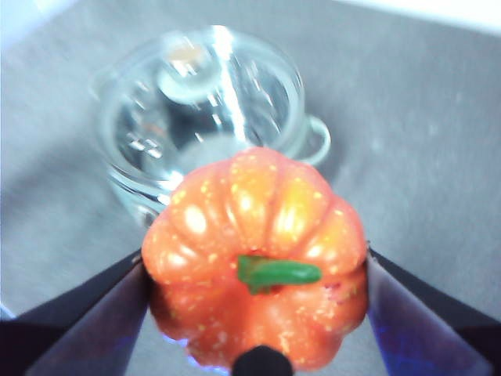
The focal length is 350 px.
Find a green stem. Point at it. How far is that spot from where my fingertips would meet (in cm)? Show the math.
Where the fingertips would meet: at (256, 254), depth ≈ 13.4 cm
Green stem: at (278, 272), depth ≈ 10.6 cm
Forward = object depth - fingertip depth = 10.6 - 13.4 = -2.8 cm
Right of the fingertips ≈ 0.7 cm
Down from the fingertips ≈ 0.0 cm
Distance = √(forward² + right² + down²) = √((-2.8)² + 0.7² + 0.0²) = 2.9 cm
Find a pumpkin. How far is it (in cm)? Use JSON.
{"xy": [254, 270], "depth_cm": 10.8}
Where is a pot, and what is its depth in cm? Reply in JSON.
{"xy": [204, 117], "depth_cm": 51.9}
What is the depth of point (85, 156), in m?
0.556
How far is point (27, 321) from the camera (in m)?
0.081
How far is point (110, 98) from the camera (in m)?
0.430
